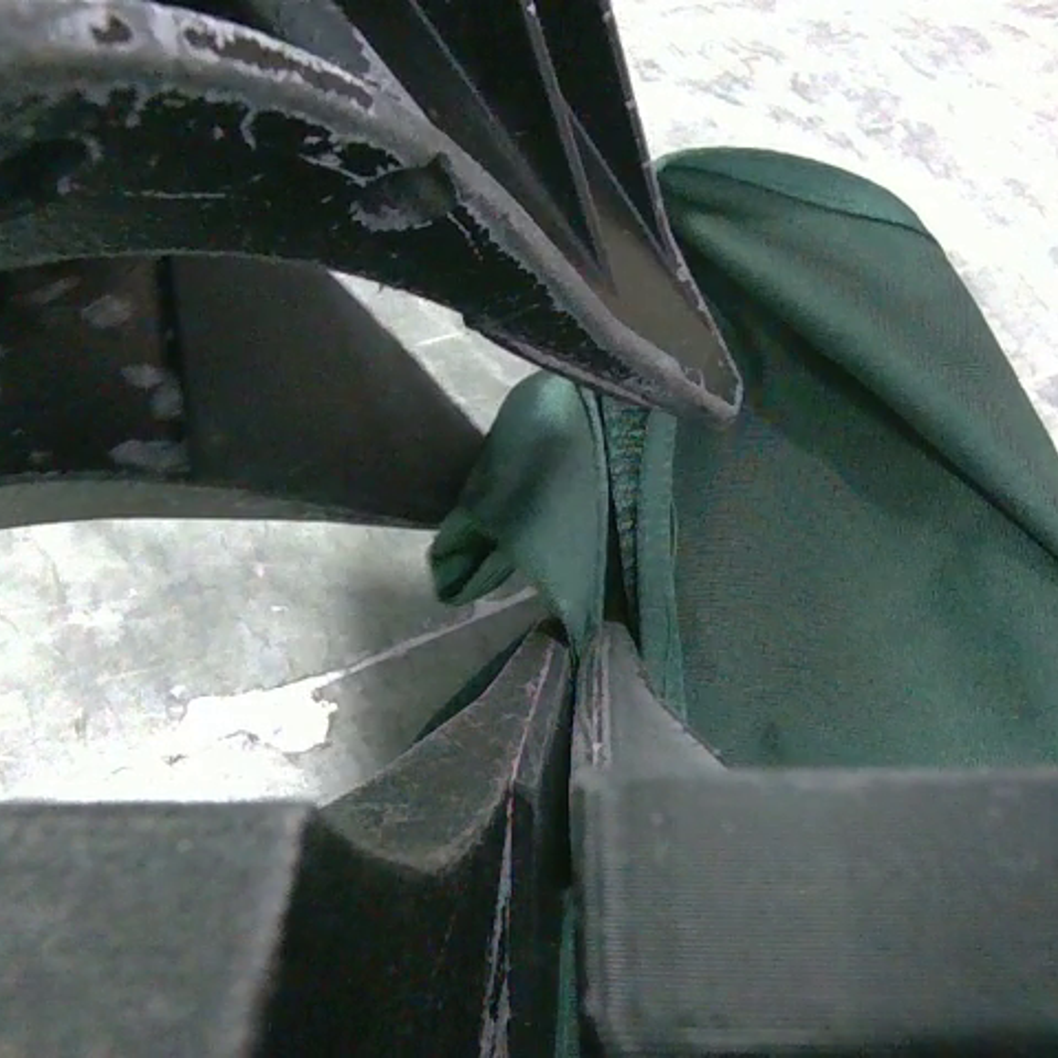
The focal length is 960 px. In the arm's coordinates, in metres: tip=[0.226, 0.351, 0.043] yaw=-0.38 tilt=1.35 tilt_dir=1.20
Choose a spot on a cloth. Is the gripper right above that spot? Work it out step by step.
Cloth: at (893, 616)
Where the gripper would land: (601, 710)
Offset right in the picture ≈ 0.054 m
Offset up in the picture ≈ 0.015 m
Picture right, in the arm's axes = (cos(yaw), sin(yaw)) = (cos(-0.38), sin(-0.38)) = (0.929, -0.371)
Picture up, in the arm's axes = (-sin(yaw), cos(yaw)) = (0.371, 0.929)
Move = offset right × picture right + offset up × picture up = 0.054 × (0.929, -0.371) + 0.015 × (0.371, 0.929) = (0.056, -0.006) m
Goal = tip + move = (0.226, 0.351) + (0.056, -0.006) = (0.282, 0.345) m
Distance to move = √(0.056² + (-0.006)²) = 0.056 m
Lined up (within 0.02 m)? 0.056 ≥ 0.02, so no
